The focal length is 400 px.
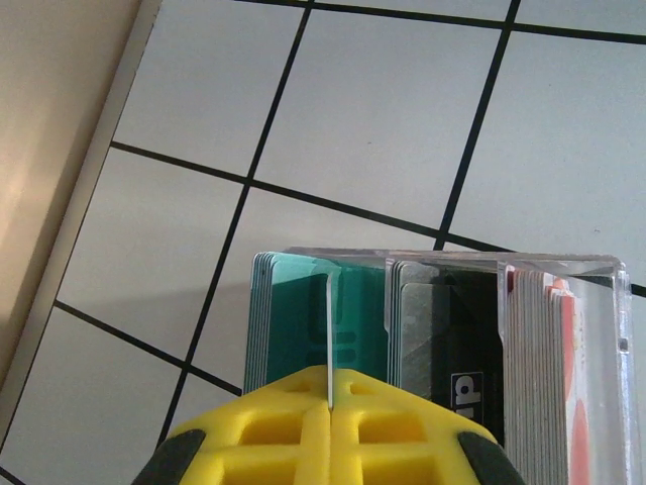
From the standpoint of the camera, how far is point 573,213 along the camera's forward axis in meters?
0.16

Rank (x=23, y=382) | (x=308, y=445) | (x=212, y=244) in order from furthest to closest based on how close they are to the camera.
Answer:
1. (x=23, y=382)
2. (x=212, y=244)
3. (x=308, y=445)

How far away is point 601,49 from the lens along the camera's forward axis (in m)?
0.17

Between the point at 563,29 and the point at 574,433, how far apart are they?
0.531 feet

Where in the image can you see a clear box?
(596, 304)

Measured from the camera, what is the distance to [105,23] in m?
0.25

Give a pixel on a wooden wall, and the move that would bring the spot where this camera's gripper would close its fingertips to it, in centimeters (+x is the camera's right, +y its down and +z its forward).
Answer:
(40, 152), offset (-17.1, -9.0, 14.5)

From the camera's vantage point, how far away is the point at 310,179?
0.20m

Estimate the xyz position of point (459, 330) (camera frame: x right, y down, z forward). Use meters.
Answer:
(0.042, 0.026, 0.121)

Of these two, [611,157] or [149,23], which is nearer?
[611,157]

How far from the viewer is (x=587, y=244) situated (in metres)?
0.16

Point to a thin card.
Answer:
[329, 349]

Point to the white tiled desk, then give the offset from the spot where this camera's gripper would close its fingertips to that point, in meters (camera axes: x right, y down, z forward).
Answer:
[384, 112], offset (0.029, -0.097, 0.097)

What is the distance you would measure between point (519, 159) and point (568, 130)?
0.02 meters

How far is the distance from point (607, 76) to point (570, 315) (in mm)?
117

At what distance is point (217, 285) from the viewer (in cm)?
20.4

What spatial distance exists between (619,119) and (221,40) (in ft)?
0.65

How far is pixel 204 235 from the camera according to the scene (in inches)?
8.27

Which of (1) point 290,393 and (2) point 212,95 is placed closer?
(1) point 290,393

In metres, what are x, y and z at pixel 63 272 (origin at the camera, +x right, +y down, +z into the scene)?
(-0.155, 0.017, 0.237)

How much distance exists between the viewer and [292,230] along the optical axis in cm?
19.6
